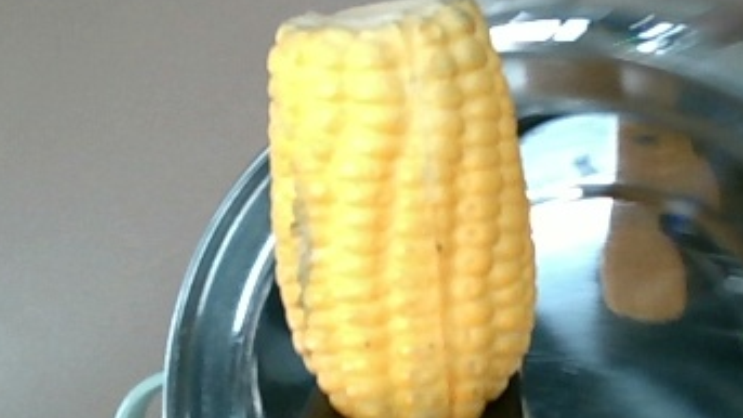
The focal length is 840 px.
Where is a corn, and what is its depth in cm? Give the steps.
Pixel: (399, 196)
Endpoints: (288, 324), (534, 303)
Apparent size = √((534 − 288)² + (324 − 303)²) = 247 px
Real size ≈ 4.4 cm
Depth = focal length × real size / apparent size = 840 × 4.4 / 247 = 15.0 cm
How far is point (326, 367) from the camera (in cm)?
14.3
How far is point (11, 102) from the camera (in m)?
0.447
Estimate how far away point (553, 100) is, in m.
0.237
